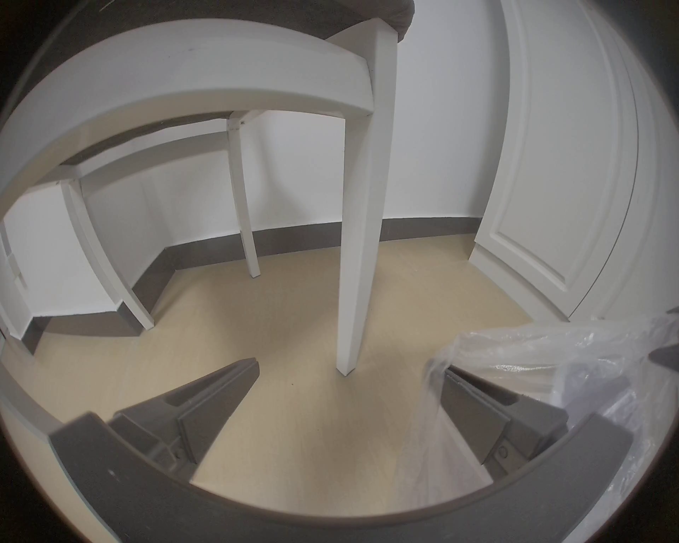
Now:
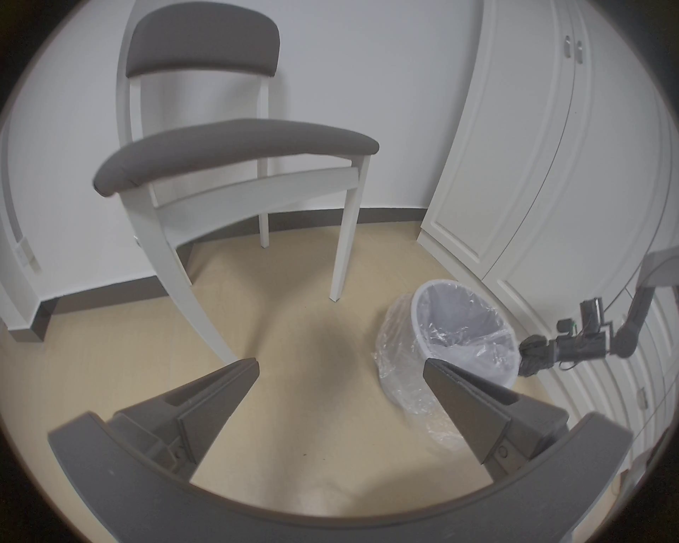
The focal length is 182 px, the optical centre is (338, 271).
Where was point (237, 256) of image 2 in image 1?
[216, 288]
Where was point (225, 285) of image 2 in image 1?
[188, 331]
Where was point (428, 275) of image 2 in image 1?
[491, 310]
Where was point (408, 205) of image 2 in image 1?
[454, 213]
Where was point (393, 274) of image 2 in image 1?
[443, 317]
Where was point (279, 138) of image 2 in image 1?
moved
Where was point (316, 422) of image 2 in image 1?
out of view
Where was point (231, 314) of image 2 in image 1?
[183, 379]
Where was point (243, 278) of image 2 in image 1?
[212, 322]
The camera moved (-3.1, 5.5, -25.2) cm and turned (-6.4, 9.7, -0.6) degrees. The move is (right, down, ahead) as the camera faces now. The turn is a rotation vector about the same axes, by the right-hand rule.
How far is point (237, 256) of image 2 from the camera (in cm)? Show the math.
Same point in image 1: (216, 288)
Lens distortion: too large to triangulate
Depth ≈ 64.4 cm
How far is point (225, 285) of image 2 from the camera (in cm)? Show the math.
Same point in image 1: (188, 331)
Lens distortion: too large to triangulate
Depth ≈ 53.9 cm
